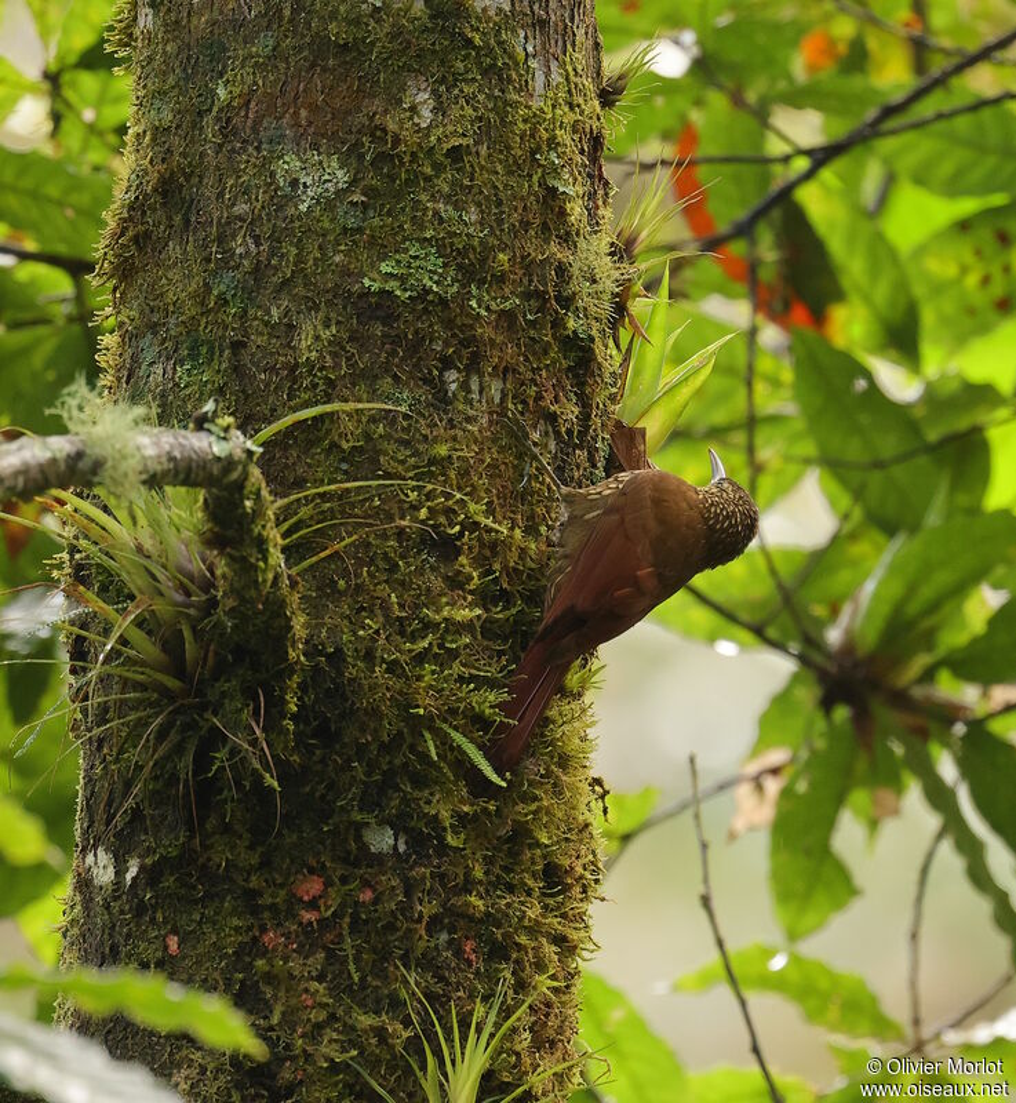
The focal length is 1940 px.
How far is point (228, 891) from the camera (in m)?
0.835
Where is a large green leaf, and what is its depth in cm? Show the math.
Position in the image: (811, 834)
Opposite edges: (794, 939), (830, 724)
Apparent size = sqrt((830 - 794)^2 + (939 - 724)^2) = 218 px
Real size: about 14.9 cm
Distance = focal length * real size / apparent size = 1940 * 14.9 / 218 = 132.6 cm
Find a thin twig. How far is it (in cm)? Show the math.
Position in the image: (753, 441)
Opposite edges: (749, 226), (803, 644)
Apparent size = sqrt((803 - 749)^2 + (644 - 226)^2) = 421 px
Real size: about 28.9 cm
Distance = focal length * real size / apparent size = 1940 * 28.9 / 421 = 133.2 cm
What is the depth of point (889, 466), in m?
1.339
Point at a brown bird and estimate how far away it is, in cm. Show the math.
Position in the image: (621, 575)
Opposite edges: (488, 754), (720, 462)
Apparent size = sqrt((720 - 488)^2 + (754 - 462)^2) = 373 px
Real size: about 17.8 cm
Distance = focal length * real size / apparent size = 1940 * 17.8 / 373 = 92.6 cm
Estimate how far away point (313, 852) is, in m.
0.838
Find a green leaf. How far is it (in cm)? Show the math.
Position in the image: (804, 990)
Opposite edges: (683, 976), (898, 1023)
Apparent size = sqrt((898 - 683)^2 + (1023 - 976)^2) = 220 px
Real size: about 14.6 cm
Distance = focal length * real size / apparent size = 1940 * 14.6 / 220 = 128.7 cm
